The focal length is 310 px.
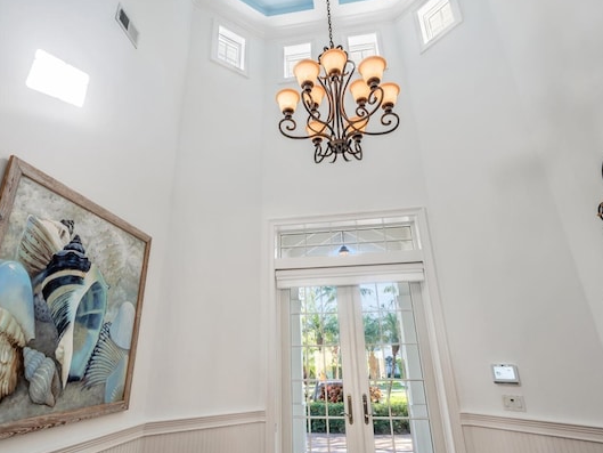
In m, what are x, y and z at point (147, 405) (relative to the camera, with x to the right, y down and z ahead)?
(-1.29, 1.49, 2.52)

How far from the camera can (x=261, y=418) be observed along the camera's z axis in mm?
2887

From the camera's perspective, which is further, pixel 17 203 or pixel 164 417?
pixel 164 417

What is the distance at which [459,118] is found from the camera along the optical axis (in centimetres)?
343

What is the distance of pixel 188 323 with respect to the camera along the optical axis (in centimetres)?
283

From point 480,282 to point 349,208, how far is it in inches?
56.5

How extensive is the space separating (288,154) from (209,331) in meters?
2.21

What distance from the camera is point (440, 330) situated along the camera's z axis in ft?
9.92

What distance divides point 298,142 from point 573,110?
2.53 metres

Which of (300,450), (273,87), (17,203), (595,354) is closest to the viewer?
(17,203)

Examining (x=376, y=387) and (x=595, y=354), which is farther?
(x=376, y=387)

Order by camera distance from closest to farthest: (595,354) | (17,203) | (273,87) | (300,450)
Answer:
(17,203)
(595,354)
(300,450)
(273,87)

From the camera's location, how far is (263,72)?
4.35m

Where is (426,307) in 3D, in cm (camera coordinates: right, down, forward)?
(125, 81, 323)

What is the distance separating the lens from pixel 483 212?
307cm

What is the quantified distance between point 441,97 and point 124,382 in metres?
4.14

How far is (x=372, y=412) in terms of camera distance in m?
3.06

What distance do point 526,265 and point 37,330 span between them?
11.6 feet

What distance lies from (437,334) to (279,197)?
2.15 m

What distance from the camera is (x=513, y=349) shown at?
2.72 metres

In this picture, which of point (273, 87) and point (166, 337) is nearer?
point (166, 337)

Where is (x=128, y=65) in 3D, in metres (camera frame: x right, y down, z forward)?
(-1.51, -1.40, 2.64)

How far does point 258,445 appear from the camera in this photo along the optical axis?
9.26 feet
